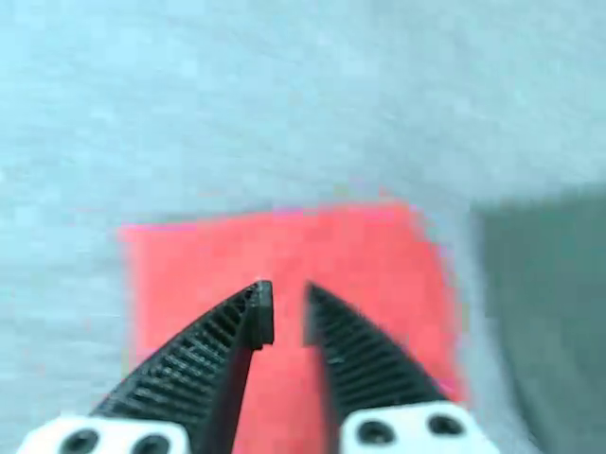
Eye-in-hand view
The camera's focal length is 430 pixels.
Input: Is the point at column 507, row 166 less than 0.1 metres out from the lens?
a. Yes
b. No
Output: b.
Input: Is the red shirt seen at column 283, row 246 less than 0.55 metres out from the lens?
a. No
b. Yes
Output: b.
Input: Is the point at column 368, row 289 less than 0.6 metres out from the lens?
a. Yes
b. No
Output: a.
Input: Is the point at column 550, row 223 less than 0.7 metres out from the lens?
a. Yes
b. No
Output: a.
